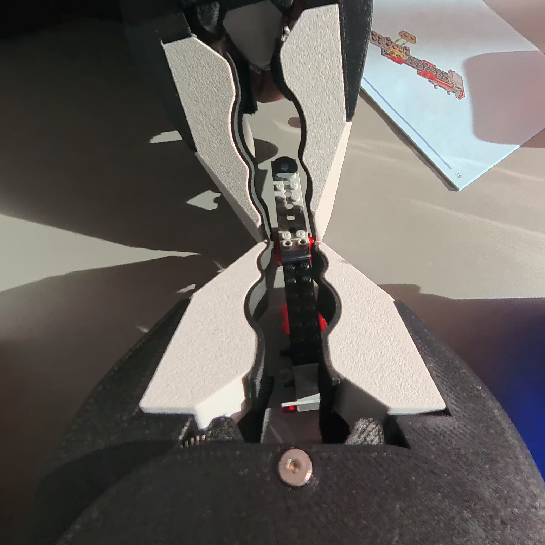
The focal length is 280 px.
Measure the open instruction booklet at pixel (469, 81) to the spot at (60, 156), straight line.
That's roughly 0.283 m.
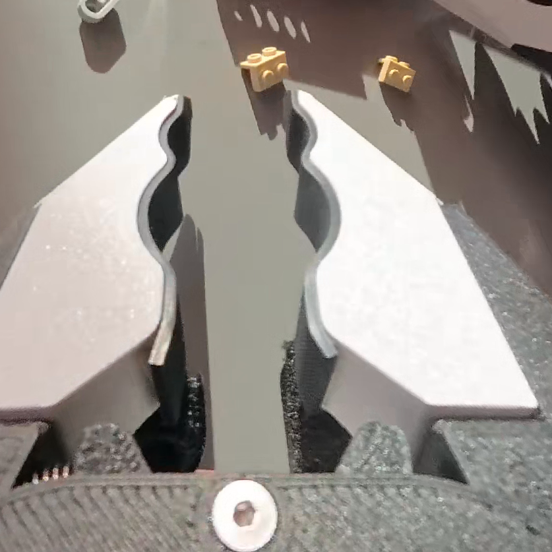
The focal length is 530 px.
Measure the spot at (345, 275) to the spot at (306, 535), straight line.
That's roughly 0.037 m.
